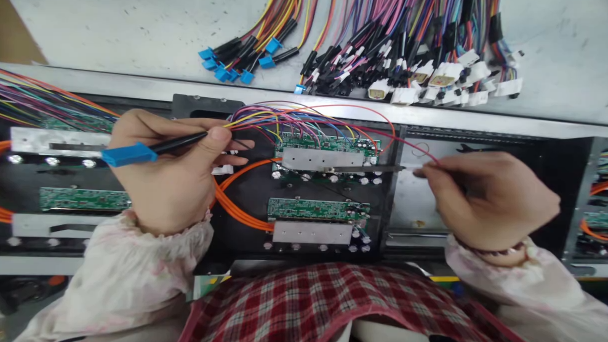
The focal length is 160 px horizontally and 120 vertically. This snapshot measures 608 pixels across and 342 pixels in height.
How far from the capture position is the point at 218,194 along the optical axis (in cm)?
22.4

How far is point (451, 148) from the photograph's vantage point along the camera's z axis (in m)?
0.355

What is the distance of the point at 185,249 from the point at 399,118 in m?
0.345

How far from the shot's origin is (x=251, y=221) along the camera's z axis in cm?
22.8

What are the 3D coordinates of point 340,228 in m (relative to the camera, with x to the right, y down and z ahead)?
(0.053, 0.111, 0.223)

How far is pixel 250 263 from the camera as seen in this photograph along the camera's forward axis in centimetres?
25.8

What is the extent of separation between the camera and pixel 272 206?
9.78 inches

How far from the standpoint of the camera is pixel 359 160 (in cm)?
21.3

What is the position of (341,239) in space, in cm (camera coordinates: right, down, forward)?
(5.4, 13.1, 22.2)

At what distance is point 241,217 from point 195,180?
12.1cm

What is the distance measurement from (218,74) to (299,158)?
0.203 m

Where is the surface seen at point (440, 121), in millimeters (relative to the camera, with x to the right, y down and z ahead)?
(219, -105, 237)

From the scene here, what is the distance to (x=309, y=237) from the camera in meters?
0.221

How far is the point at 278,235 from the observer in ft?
0.723

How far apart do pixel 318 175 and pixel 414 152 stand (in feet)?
0.883

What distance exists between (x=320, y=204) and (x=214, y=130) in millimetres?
191

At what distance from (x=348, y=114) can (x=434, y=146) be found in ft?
0.887

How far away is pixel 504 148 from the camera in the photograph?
0.341 m
